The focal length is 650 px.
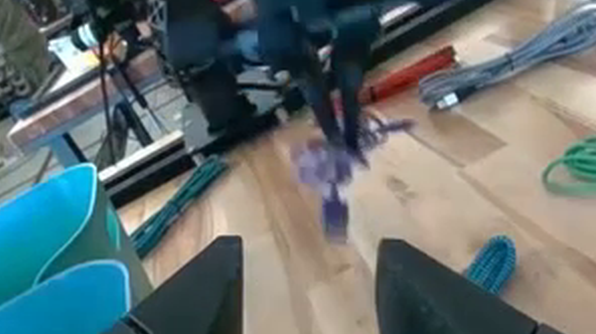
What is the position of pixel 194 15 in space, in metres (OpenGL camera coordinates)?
(-0.111, 0.162, -0.688)

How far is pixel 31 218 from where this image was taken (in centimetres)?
52.9

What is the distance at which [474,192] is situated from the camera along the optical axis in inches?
18.56

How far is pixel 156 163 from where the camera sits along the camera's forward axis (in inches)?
33.07

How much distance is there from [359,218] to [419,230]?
6.5cm

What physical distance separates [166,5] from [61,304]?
0.413 m

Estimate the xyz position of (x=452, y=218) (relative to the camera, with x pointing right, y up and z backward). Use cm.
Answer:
(10.5, -3.5, -45.6)

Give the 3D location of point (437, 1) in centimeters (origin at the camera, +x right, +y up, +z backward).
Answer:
(8.0, 9.5, -37.8)

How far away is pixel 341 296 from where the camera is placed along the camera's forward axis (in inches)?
17.22

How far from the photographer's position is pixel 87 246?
38.7 centimetres

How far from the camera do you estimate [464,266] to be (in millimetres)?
406

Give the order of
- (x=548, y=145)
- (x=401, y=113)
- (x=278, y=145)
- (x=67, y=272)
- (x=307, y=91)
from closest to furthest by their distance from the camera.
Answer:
(x=67, y=272)
(x=307, y=91)
(x=548, y=145)
(x=401, y=113)
(x=278, y=145)

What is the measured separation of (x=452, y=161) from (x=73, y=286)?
0.310 meters

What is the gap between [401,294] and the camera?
9.4 centimetres

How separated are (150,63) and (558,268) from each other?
164.4 centimetres

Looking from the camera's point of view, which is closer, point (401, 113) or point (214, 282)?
point (214, 282)

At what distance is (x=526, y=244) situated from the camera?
0.396 m

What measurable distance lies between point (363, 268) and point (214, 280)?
37.5 cm

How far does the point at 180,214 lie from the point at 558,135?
0.387 m

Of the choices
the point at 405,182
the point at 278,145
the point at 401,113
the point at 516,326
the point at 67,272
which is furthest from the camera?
the point at 278,145

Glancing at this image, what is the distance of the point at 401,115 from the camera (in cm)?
64.7

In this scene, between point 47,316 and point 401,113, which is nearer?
point 47,316
